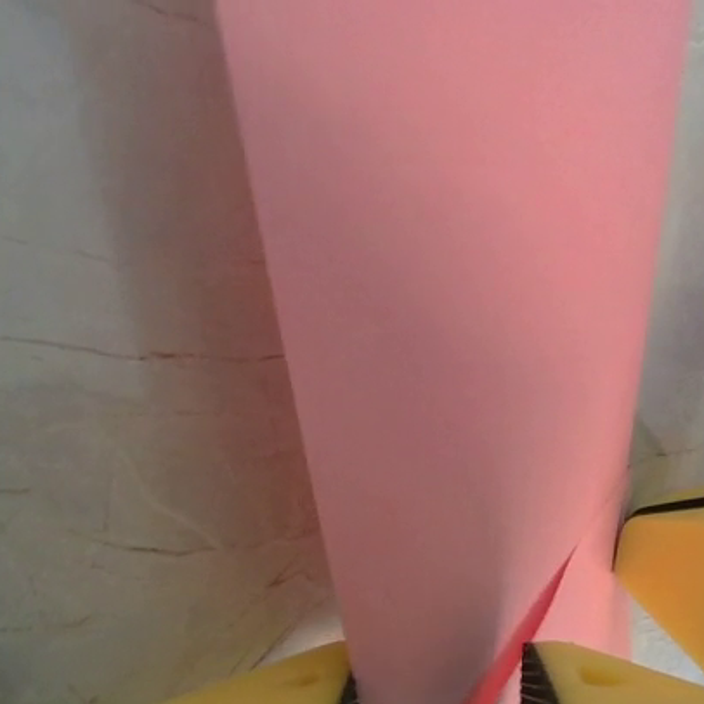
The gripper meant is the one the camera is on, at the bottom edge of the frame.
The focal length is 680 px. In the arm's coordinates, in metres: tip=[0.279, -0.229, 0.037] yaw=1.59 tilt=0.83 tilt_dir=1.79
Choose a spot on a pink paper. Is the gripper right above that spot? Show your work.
Pink paper: at (458, 160)
Going straight down, the gripper lands at: (442, 672)
Gap right in the image ≈ 0.012 m
Gap up in the image ≈ 0.067 m
Image right, in the arm's axes = (cos(yaw), sin(yaw)) = (cos(1.59), sin(1.59)) = (-0.019, 1.000)
Image up, in the arm's axes = (-sin(yaw), cos(yaw)) = (-1.000, -0.019)
Move = gap right × image right + gap up × image up = 0.012 × (-0.019, 1.000) + 0.067 × (-1.000, -0.019) = (-0.067, 0.011) m
Goal = tip + move = (0.279, -0.229) + (-0.067, 0.011) = (0.212, -0.218) m
Length of the move = √((-0.067)² + 0.011²) = 0.068 m
Lined up (within 0.02 m)? 0.068 ≥ 0.02, so no
